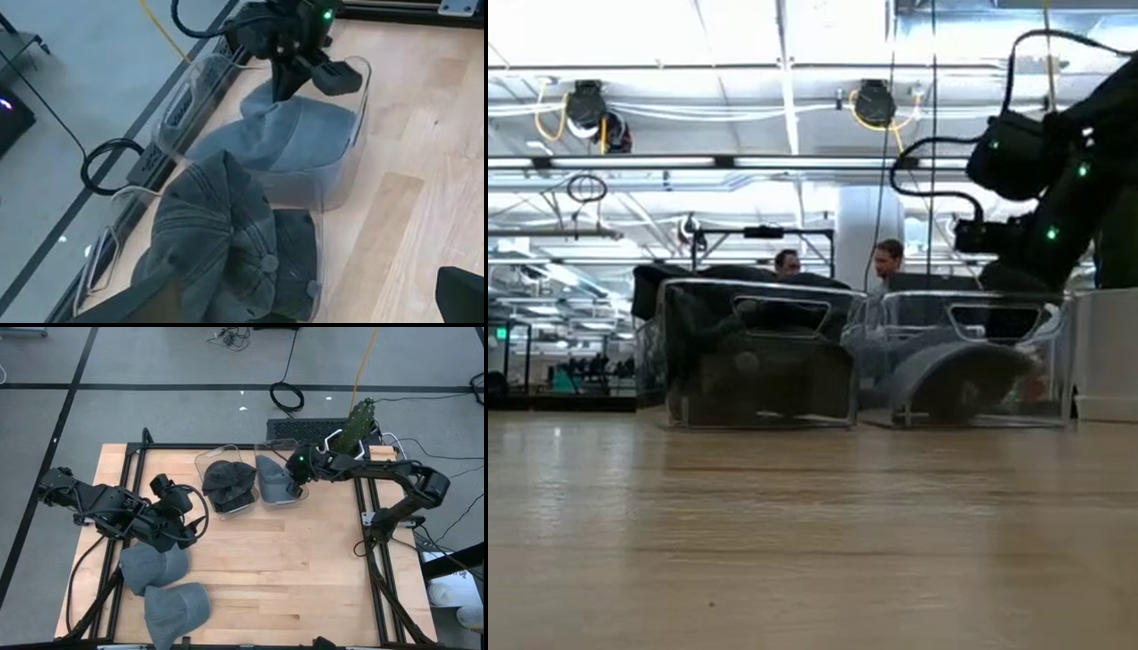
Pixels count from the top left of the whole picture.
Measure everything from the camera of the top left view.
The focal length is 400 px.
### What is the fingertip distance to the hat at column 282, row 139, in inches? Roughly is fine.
16

